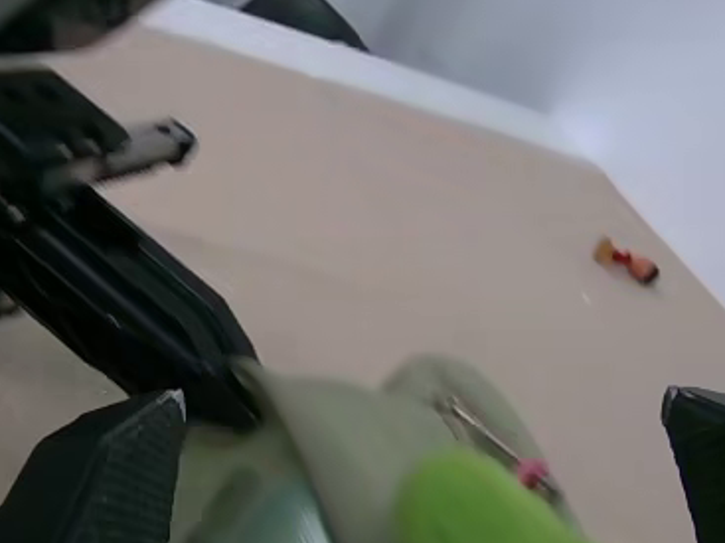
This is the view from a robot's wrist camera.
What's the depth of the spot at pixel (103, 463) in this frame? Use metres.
0.075 m

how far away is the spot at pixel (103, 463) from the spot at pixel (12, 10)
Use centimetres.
10.6 cm

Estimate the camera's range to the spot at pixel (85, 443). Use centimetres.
7.8 cm

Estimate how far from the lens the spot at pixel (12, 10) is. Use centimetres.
14.7 cm

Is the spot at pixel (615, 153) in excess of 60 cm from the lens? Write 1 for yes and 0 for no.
1

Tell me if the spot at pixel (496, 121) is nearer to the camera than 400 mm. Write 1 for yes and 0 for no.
0

